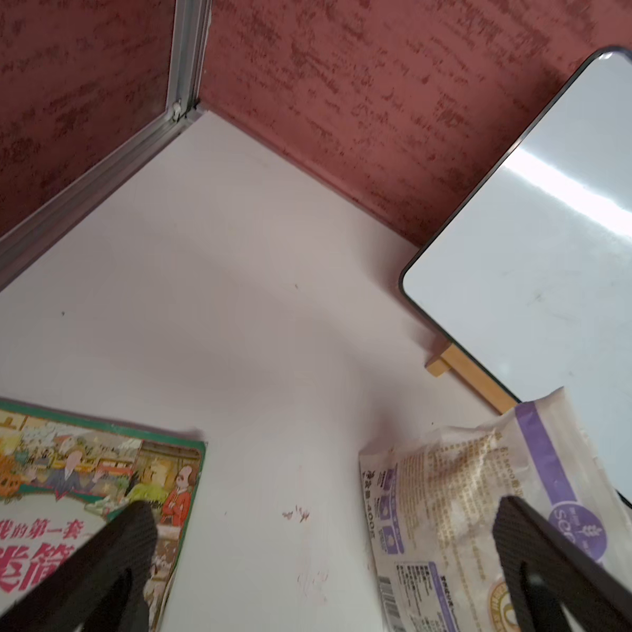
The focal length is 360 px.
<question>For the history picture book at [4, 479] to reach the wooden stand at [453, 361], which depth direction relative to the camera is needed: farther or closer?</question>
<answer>farther</answer>
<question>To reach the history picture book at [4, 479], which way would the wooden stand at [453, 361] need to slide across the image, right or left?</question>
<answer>left</answer>
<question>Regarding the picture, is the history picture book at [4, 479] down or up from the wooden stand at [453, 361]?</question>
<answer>down</answer>
